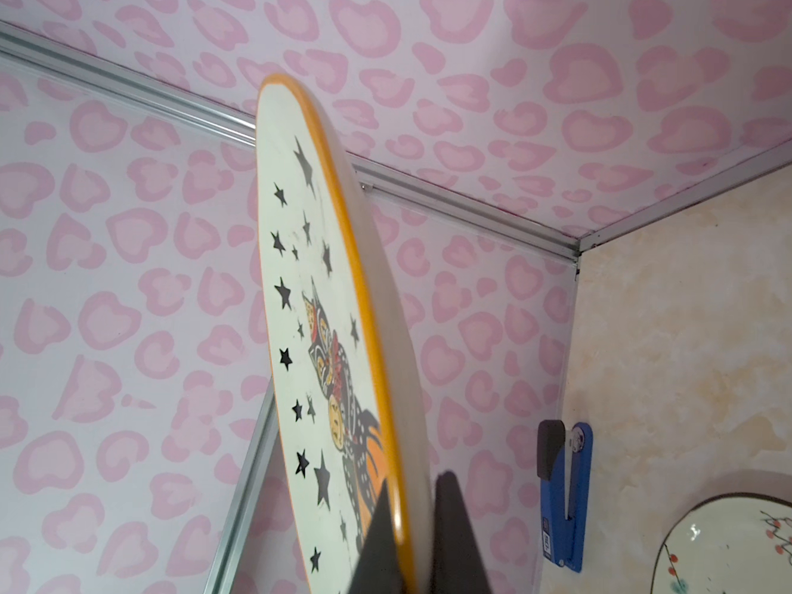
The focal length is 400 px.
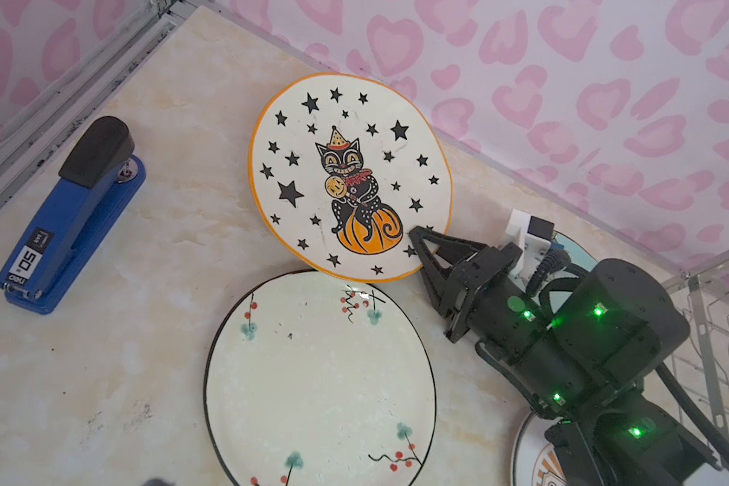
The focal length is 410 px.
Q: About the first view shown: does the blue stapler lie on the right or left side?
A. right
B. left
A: A. right
